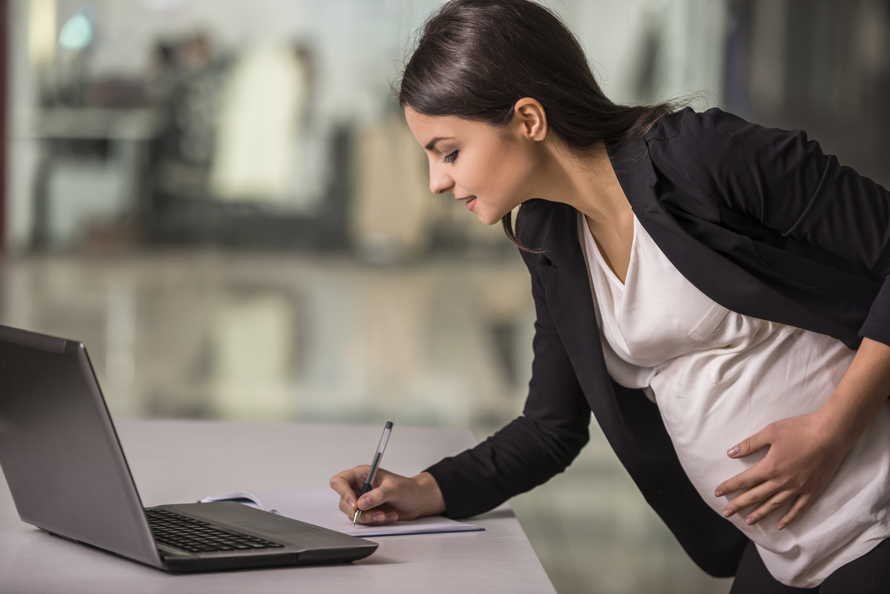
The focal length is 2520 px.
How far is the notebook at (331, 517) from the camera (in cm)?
340.6
